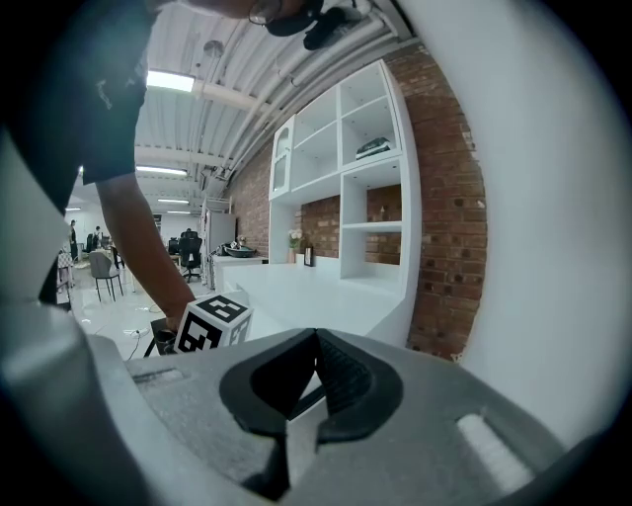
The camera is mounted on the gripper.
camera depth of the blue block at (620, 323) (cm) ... no blue block visible
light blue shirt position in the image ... no light blue shirt in this image
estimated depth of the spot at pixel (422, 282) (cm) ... 68.1
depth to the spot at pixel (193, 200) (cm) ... 441.6
